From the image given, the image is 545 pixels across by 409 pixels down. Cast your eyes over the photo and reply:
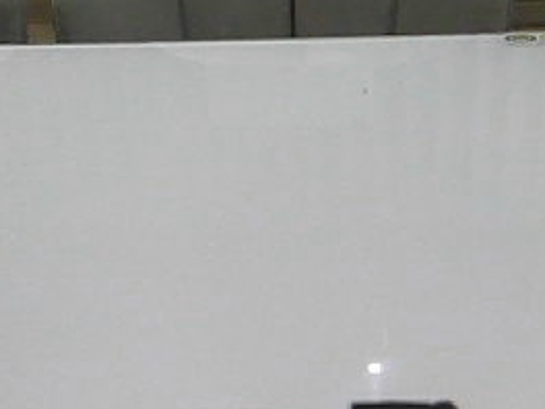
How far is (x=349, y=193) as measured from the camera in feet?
1.96

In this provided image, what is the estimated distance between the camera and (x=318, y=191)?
0.60m

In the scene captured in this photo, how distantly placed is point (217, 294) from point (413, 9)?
65.0cm

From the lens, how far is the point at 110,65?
82.5cm

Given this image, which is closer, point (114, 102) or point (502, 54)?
point (114, 102)

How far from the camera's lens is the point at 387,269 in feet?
1.69

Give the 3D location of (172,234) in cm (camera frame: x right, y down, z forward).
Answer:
(-5.5, 1.6, 55.9)

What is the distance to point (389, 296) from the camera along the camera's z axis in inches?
19.38

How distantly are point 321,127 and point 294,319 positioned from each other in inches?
9.41

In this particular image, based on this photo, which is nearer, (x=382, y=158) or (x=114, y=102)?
(x=382, y=158)

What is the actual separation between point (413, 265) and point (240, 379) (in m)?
0.12

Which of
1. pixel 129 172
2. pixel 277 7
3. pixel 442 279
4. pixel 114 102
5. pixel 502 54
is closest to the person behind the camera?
pixel 442 279

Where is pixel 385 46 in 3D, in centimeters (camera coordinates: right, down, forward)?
(9.3, -13.1, 83.8)

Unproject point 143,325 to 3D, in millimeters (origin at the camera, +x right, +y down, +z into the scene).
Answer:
(-61, 57, 479)

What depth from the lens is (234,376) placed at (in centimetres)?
43.9

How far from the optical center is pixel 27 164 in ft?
2.15

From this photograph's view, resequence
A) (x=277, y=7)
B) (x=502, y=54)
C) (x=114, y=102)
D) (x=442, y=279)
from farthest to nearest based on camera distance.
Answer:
(x=277, y=7), (x=502, y=54), (x=114, y=102), (x=442, y=279)

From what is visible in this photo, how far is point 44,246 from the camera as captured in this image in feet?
1.81

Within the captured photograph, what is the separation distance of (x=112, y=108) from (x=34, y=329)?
0.951 feet

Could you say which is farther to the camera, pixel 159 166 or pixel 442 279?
pixel 159 166

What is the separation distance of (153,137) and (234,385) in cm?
28.6

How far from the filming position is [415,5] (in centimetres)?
107.1

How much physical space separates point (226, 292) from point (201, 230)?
0.224 feet
